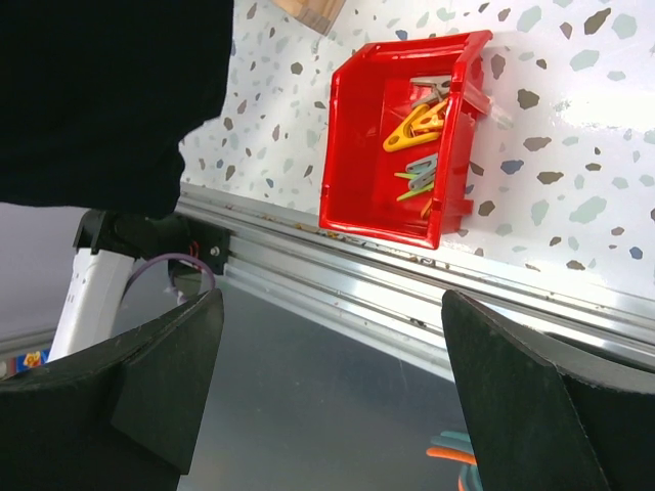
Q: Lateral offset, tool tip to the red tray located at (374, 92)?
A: 3.9 cm to the right
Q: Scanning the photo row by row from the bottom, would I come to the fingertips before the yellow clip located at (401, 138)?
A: Yes
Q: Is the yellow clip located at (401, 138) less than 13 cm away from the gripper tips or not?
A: No
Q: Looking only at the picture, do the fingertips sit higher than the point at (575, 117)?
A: No
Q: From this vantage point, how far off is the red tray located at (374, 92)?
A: 39.5 cm
